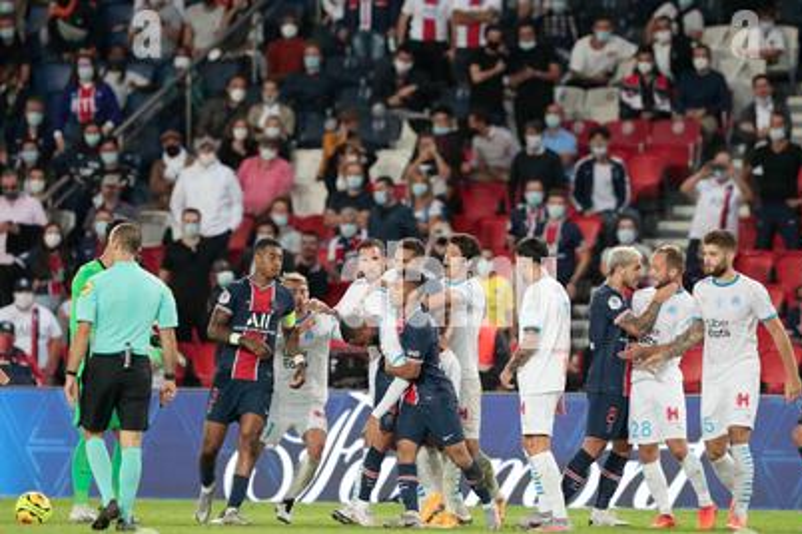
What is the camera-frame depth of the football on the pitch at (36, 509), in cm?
1987.5
